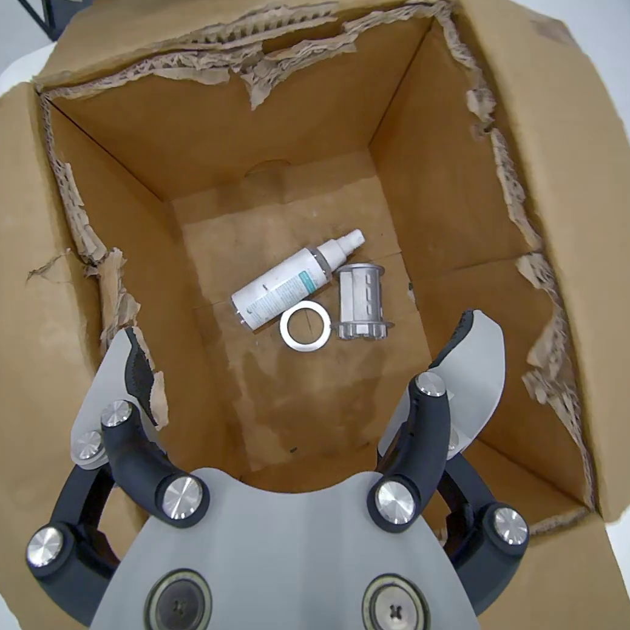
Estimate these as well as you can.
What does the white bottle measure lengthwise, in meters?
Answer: 0.139
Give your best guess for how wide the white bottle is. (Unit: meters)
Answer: 0.039
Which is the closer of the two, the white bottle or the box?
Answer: box
